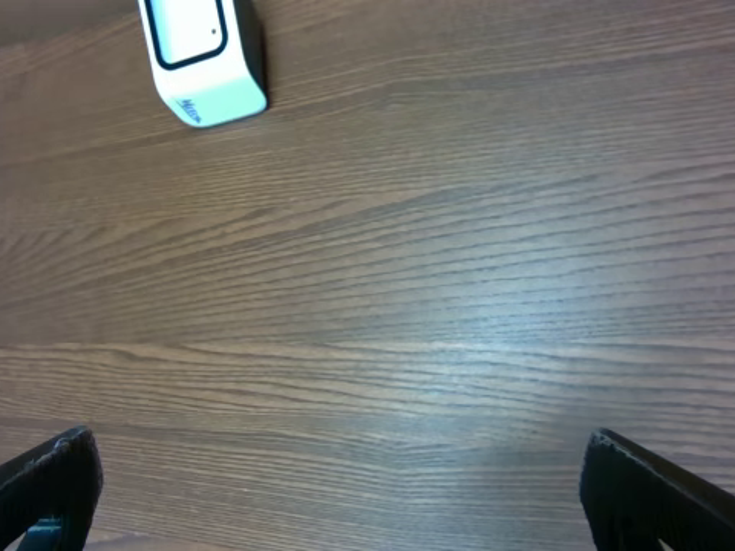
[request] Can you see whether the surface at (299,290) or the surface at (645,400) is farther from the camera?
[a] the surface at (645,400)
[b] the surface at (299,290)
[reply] b
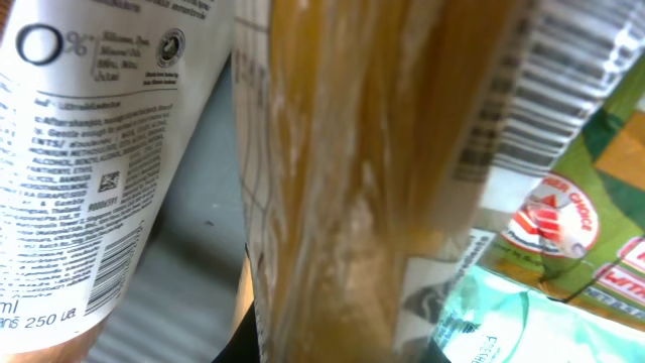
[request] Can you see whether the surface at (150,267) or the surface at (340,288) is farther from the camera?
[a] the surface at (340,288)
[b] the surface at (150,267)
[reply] b
